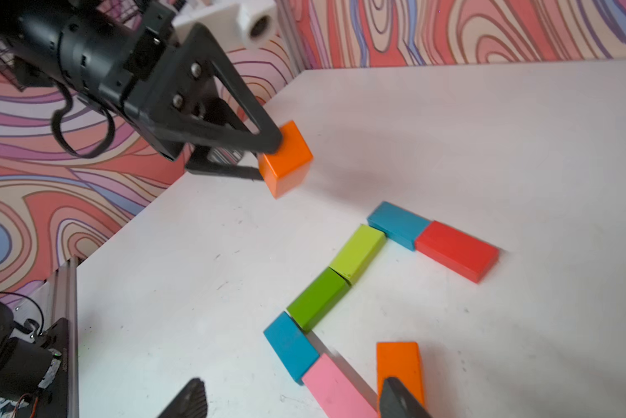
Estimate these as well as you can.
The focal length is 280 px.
Give the up/down error between the gripper's forward axis and the small orange block @ x=285, y=166, measured in the wrist camera view. Use cm. Answer: Up 3.9 cm.
How far is the fingertip position from the green block @ x=327, y=289, in cm? Answer: 18.5 cm.
Would the gripper still be short of the small orange block @ x=285, y=166 after advancing 9.3 cm in the direction it points? (Y/N) Answer: Y.
